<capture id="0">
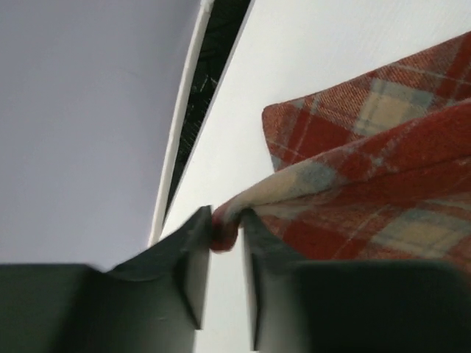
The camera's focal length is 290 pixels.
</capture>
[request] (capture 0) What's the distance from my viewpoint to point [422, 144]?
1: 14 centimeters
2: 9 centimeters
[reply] 1
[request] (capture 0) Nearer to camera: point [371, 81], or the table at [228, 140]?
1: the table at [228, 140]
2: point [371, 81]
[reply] 2
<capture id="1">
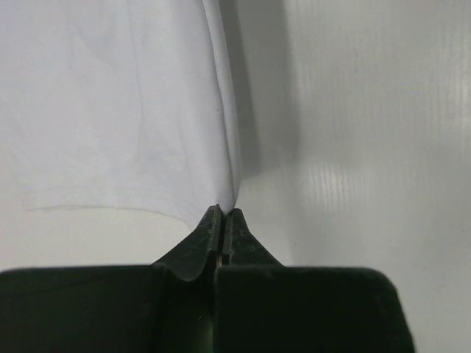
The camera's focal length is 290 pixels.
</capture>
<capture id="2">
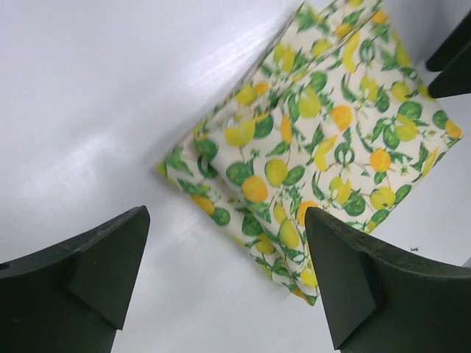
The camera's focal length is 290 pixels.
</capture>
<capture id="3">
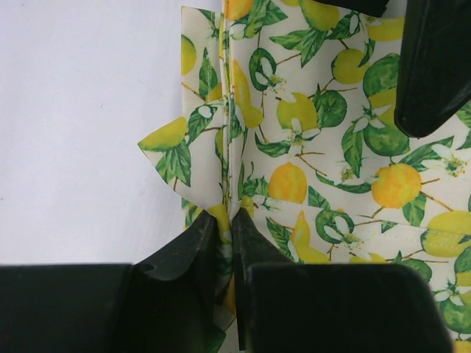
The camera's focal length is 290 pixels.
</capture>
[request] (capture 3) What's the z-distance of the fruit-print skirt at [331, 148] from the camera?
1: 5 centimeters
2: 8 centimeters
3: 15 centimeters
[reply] 3
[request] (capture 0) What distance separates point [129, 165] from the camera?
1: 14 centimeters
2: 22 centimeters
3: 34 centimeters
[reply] 3
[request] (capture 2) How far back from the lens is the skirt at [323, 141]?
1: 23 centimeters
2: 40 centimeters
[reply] 1
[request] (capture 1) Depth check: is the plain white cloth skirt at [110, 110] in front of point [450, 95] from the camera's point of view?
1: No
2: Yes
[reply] 1
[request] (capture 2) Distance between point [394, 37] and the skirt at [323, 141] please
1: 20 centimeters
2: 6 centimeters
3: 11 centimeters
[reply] 3
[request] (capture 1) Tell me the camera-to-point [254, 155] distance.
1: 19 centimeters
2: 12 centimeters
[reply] 1
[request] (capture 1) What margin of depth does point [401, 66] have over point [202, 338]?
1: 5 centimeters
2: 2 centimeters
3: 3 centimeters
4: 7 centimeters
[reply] 4
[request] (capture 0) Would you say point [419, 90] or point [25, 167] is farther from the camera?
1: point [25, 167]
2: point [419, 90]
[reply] 1
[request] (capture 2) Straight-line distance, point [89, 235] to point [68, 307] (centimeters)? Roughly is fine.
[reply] 3 centimeters.
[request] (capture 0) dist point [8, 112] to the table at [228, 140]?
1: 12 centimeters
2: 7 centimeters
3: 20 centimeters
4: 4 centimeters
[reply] 3
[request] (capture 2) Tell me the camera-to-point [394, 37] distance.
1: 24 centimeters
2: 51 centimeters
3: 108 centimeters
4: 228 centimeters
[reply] 1
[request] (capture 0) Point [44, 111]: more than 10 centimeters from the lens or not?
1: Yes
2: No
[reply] 1
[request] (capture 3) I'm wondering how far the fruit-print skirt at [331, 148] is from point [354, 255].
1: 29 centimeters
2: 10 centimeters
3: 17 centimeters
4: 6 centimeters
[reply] 4
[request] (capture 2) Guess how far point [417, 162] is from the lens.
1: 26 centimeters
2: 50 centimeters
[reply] 1
